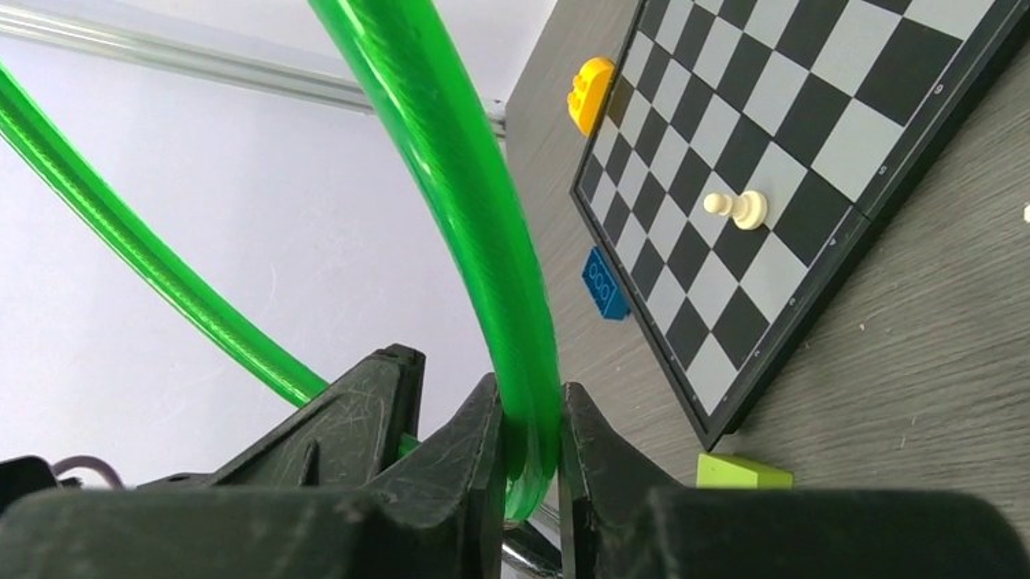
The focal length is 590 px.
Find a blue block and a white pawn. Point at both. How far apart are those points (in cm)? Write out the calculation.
Blue block: at (604, 290), depth: about 48.6 cm
White pawn: at (745, 206), depth: about 31.5 cm
Offset in the image plane: about 6.8 cm
Depth offset = 48.6 - 31.5 = 17.1 cm
Total distance = sqrt(offset in the image plane^2 + depth offset^2) = sqrt(6.8^2 + 17.1^2) = 18.4 cm
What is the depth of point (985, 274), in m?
0.229
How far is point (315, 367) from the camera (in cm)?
74.4
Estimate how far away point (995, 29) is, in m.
0.214
